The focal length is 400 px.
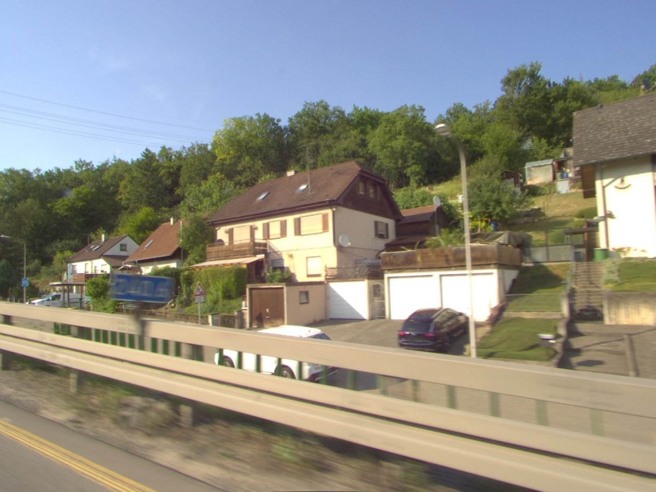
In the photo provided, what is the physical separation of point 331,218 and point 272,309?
7408 millimetres

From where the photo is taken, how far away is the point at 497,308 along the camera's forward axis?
60.4ft

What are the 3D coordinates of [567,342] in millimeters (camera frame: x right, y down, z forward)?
(8819, 3404, 15001)

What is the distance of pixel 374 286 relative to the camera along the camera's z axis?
2379 centimetres

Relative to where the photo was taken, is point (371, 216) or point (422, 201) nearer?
point (371, 216)

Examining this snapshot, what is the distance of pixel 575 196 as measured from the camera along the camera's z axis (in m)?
40.6

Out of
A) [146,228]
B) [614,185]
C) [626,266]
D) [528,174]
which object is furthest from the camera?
[146,228]

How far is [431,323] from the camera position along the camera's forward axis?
15.8m

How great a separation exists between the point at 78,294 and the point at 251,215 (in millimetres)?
26267

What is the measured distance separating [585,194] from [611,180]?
35.5 ft

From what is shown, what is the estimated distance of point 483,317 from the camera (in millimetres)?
19958

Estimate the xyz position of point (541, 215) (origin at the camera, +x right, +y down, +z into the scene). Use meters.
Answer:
(19.42, -2.67, 37.25)

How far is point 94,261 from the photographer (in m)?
52.2

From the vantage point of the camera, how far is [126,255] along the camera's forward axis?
53.1 metres

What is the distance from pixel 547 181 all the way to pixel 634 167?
2520 cm

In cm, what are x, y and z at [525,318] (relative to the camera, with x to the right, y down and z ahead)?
(856, 303, 1765)

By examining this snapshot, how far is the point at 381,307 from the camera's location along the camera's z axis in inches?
964

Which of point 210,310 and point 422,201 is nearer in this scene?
point 210,310

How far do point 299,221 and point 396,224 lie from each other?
9.76 m

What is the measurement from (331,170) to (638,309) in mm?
21305

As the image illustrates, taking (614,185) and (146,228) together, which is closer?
(614,185)

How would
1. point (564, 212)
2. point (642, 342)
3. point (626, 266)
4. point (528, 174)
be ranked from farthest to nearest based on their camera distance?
point (528, 174)
point (564, 212)
point (626, 266)
point (642, 342)

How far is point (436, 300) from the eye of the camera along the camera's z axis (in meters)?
21.3
